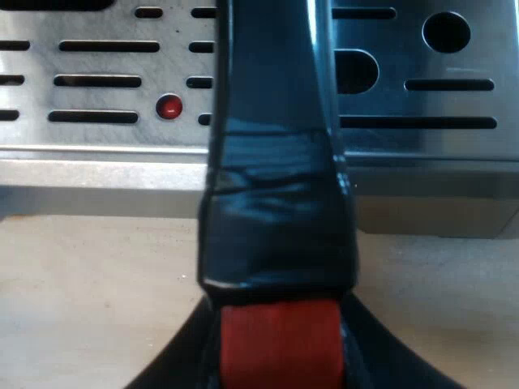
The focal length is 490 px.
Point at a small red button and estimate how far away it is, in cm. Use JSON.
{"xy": [169, 106], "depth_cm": 20.5}
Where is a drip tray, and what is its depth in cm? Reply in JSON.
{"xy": [422, 121], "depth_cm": 19.9}
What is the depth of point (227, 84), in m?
0.105
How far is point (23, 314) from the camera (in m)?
0.247
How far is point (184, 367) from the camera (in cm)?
7.7
